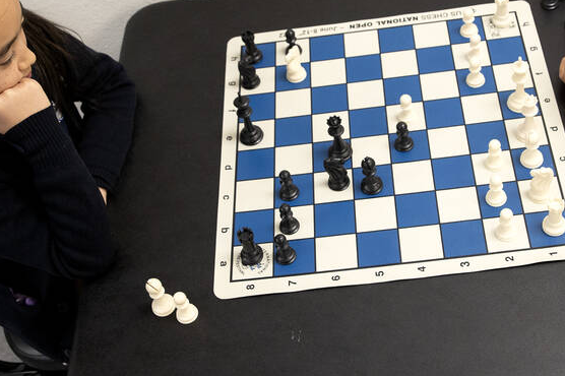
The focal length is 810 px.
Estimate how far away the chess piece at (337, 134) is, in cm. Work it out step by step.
Edge pixels: (338, 115), (340, 160)
Actual size ≈ 7.8 cm
Size in the image = √((340 - 338)² + (160 - 115)²) = 45 px
Depth = focal length · actual size / size in the image = 810 · 7.8 / 45 = 140.4 cm
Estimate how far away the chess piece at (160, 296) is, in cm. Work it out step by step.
Edge pixels: (154, 278), (165, 317)
Actual size ≈ 6.2 cm
Size in the image = √((165 - 154)² + (317 - 278)²) = 41 px
Depth = focal length · actual size / size in the image = 810 · 6.2 / 41 = 122.5 cm
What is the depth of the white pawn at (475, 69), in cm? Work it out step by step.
Edge pixels: (475, 54), (475, 88)
Actual size ≈ 6.3 cm
Size in the image = 88 - 54 = 34 px
Depth = focal length · actual size / size in the image = 810 · 6.3 / 34 = 150.1 cm
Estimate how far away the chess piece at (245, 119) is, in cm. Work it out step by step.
Edge pixels: (245, 95), (252, 145)
Actual size ≈ 9.2 cm
Size in the image = √((252 - 245)² + (145 - 95)²) = 50 px
Depth = focal length · actual size / size in the image = 810 · 9.2 / 50 = 149.0 cm
